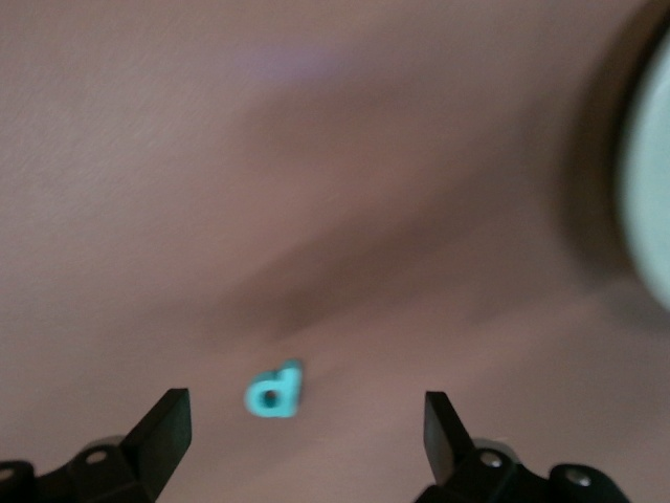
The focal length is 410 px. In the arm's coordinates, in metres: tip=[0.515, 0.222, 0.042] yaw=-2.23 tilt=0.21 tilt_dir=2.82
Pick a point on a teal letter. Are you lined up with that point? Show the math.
Teal letter: at (273, 392)
Where the gripper would land: (308, 340)
Gap right in the image ≈ -0.020 m
Gap up in the image ≈ -0.030 m
Image right, in the arm's axes = (cos(yaw), sin(yaw)) = (cos(-2.23), sin(-2.23)) = (-0.612, -0.790)
Image up, in the arm's axes = (-sin(yaw), cos(yaw)) = (0.790, -0.612)
Move = gap right × image right + gap up × image up = -0.020 × (-0.612, -0.790) + (-0.030) × (0.790, -0.612) = (-0.011, 0.034) m
New position = tip + move = (0.515, 0.222) + (-0.011, 0.034) = (0.504, 0.256) m
Distance to move = √((-0.011)² + 0.034²) = 0.036 m
Lined up (within 0.02 m)? 0.036 ≥ 0.02, so no
